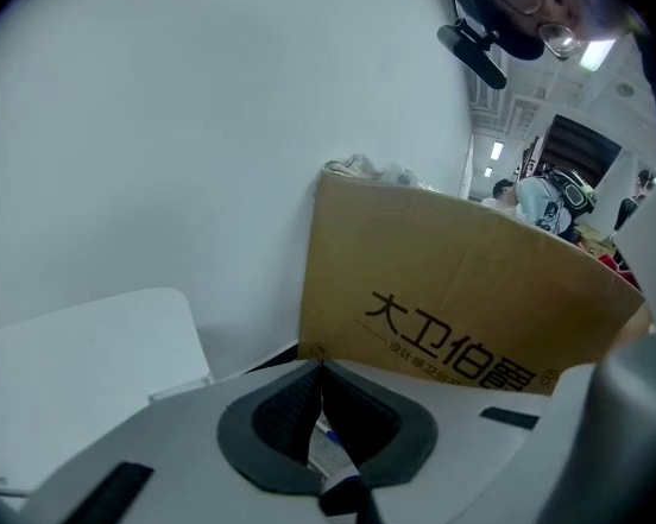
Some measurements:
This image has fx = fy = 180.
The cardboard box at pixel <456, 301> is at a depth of 23.9 centimeters.
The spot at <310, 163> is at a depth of 38.2 centimeters.
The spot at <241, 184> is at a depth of 29.5 centimeters.
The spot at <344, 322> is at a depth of 41.8 centimeters.
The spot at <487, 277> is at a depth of 20.6 centimeters.
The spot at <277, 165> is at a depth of 33.0 centimeters.
